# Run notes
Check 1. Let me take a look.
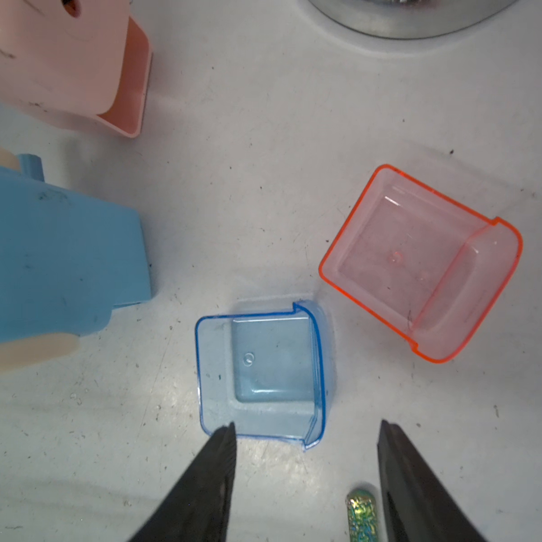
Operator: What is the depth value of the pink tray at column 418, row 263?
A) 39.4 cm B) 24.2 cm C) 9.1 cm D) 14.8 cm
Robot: D
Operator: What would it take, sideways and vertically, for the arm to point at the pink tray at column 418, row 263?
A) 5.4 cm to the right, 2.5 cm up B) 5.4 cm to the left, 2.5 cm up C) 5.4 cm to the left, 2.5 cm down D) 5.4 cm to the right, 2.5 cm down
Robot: A
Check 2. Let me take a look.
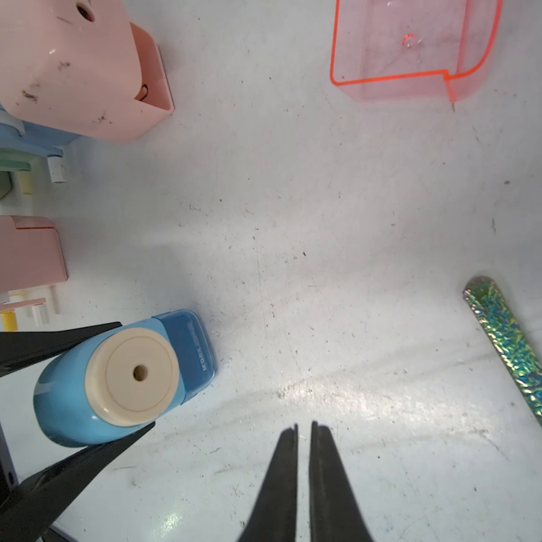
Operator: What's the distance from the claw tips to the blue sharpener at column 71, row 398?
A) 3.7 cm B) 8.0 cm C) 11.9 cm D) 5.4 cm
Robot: C
